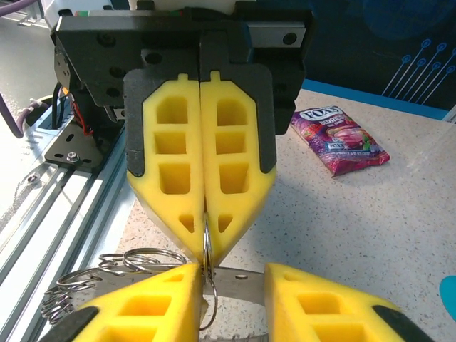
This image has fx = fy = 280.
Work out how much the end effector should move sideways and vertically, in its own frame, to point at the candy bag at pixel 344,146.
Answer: Right: 0.183 m, down: 0.087 m
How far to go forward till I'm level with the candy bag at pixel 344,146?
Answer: 0.356 m
